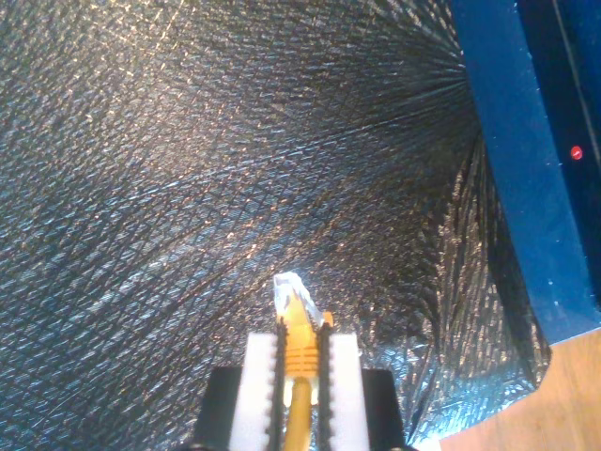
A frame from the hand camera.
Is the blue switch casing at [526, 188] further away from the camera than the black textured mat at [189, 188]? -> Yes
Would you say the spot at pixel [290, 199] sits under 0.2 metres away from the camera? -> No
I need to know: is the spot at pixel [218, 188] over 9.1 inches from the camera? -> Yes
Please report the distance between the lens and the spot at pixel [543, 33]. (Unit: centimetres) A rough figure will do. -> 46 centimetres
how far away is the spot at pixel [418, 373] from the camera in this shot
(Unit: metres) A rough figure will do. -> 0.39 metres
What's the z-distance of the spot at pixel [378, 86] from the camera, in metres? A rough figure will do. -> 0.41 metres
